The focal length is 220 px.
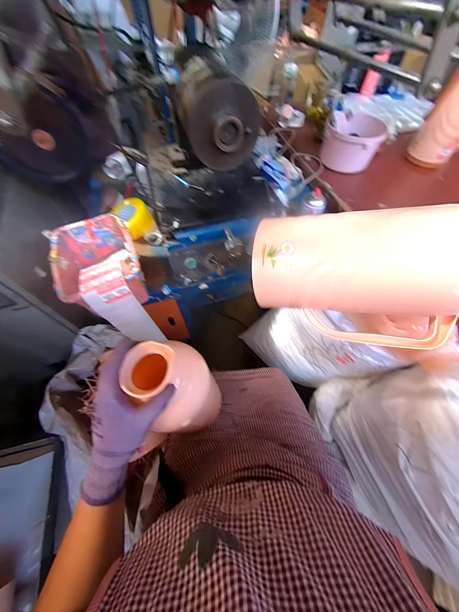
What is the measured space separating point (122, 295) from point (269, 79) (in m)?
1.402

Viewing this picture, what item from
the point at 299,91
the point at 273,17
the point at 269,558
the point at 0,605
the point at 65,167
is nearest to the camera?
the point at 269,558

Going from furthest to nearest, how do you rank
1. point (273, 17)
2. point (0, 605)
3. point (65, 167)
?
1. point (273, 17)
2. point (65, 167)
3. point (0, 605)

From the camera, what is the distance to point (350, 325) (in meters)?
0.527

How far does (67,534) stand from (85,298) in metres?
0.360

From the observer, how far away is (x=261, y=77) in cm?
116.8

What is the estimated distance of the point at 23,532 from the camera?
519 millimetres

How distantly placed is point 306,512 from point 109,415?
245mm

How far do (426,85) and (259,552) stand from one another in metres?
0.590

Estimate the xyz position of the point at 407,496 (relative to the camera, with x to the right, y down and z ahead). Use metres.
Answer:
(0.349, 0.373, 0.438)

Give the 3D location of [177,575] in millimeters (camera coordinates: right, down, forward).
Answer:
(-45, 234, 193)

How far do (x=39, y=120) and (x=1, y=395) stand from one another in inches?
27.26

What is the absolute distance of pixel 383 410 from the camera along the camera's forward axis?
49.7cm

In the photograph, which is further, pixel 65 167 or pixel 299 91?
pixel 299 91

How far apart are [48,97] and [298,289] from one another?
70.7 cm

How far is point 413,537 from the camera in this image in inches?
17.82

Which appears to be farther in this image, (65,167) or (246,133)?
(65,167)

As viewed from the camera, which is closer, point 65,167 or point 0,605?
point 0,605

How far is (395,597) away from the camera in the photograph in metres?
0.175

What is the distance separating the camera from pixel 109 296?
480 mm

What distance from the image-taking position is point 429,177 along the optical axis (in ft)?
2.907

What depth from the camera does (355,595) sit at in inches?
6.81

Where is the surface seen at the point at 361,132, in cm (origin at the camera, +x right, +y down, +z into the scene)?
(46.7, -61.3, 79.0)
